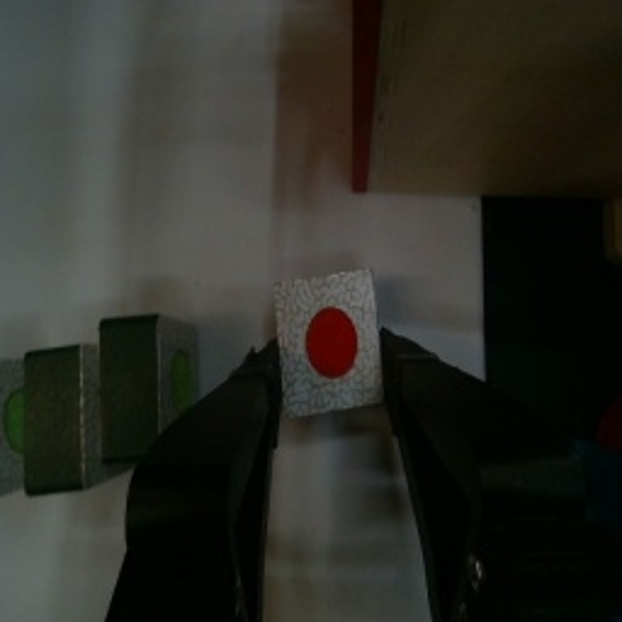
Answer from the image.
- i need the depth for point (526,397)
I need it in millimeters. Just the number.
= 152
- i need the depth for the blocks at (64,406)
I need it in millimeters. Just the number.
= 127
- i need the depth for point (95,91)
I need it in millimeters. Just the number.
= 173
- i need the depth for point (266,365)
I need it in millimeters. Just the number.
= 117
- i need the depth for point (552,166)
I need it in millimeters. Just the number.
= 133
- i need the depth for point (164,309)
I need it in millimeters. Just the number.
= 163
